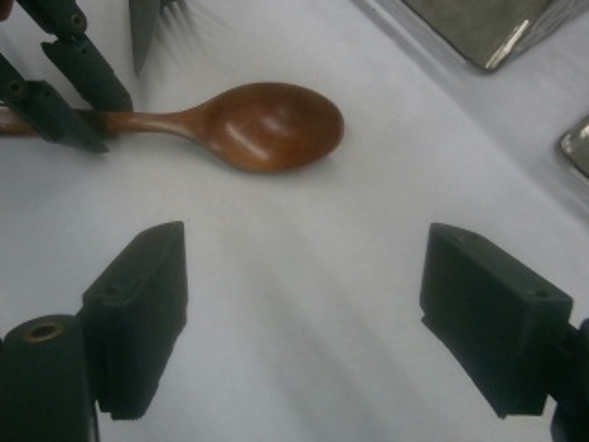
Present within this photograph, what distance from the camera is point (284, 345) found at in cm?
16.6

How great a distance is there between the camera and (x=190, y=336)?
16.4 cm

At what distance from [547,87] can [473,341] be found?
0.663 feet

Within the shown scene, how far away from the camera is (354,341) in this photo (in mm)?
170

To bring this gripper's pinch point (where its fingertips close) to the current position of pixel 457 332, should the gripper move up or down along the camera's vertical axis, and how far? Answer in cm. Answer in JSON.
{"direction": "down", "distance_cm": 1.8}

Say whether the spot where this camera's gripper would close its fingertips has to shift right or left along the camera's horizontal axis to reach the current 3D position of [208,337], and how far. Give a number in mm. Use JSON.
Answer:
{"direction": "left", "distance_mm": 37}

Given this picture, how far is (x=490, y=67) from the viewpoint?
0.223 meters

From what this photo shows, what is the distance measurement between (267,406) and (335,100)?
0.494 ft

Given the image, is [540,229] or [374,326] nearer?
[374,326]

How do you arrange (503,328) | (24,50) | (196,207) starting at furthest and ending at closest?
(24,50) > (196,207) > (503,328)

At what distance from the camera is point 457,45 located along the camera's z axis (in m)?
0.225

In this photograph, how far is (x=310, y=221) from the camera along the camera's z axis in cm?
18.7

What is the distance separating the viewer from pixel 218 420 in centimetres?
15.4

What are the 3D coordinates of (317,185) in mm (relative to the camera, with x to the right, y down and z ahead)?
(11, -17, 194)

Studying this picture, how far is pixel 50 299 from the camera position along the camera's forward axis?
0.163m

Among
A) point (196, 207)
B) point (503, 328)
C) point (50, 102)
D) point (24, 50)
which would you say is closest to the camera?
point (503, 328)

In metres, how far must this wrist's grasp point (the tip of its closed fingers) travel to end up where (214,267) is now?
0.074

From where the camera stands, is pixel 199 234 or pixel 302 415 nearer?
pixel 302 415

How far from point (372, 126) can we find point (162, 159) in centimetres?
10.7

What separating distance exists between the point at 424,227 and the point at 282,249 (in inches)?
2.66

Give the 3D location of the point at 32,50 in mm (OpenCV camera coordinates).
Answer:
(-142, -93, 207)

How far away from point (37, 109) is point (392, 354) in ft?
0.573

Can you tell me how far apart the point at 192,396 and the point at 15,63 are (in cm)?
19.4

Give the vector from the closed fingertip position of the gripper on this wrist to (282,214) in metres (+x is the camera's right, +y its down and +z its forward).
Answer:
(-0.007, -0.009, 0.074)

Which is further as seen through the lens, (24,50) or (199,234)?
(24,50)

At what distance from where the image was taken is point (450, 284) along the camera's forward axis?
0.090 m

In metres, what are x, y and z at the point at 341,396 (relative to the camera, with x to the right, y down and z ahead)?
(0.019, 0.071, 0.162)
